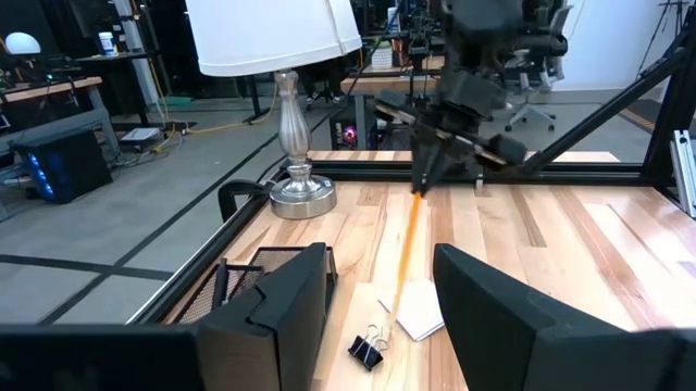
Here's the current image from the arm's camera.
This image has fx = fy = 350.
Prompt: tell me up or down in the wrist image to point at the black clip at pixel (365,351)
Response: down

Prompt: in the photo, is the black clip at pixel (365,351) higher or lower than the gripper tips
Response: lower

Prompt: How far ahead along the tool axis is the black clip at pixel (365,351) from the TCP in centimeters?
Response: approximately 19.0 cm

